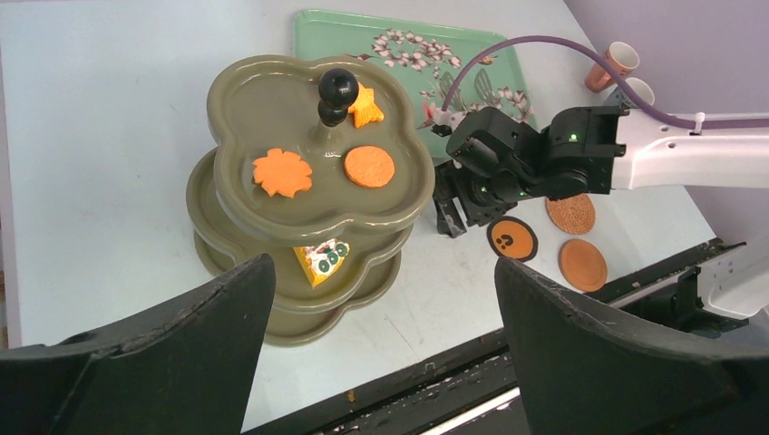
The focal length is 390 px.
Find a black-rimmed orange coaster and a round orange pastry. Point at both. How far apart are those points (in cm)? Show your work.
Black-rimmed orange coaster: at (513, 242), depth ≈ 64.4 cm
Round orange pastry: at (369, 165), depth ≈ 33.6 cm
Offset in the image plane ≈ 24.0 cm
Depth offset = 64.4 − 33.6 = 30.8 cm
Straight-line distance = √(offset in the image plane² + depth offset²) = √(24.0² + 30.8²) = 39.0 cm
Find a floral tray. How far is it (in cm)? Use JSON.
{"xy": [423, 52], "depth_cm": 75.6}
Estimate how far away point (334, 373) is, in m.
0.50
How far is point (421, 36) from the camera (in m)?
0.77
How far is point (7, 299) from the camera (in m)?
0.46
